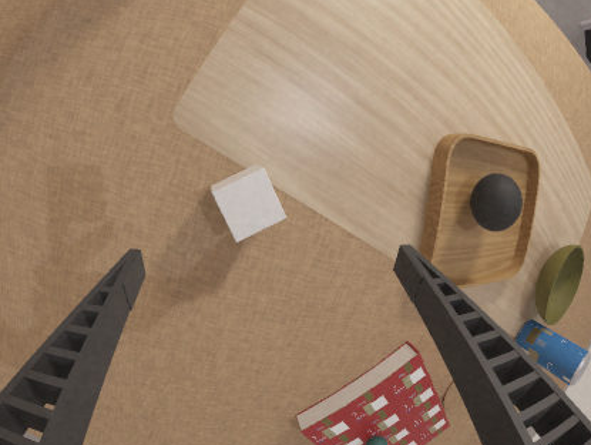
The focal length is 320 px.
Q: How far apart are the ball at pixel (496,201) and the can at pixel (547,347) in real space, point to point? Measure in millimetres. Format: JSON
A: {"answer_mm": 296}
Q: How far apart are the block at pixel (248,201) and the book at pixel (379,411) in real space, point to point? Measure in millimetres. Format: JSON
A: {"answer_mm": 288}
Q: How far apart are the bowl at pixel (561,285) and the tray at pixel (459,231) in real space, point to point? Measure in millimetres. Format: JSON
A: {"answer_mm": 310}
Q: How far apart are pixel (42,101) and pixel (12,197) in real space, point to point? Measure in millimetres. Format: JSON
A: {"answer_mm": 87}
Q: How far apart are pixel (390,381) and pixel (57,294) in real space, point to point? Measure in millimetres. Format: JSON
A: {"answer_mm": 337}
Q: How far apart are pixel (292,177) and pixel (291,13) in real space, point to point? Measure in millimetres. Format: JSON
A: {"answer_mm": 135}
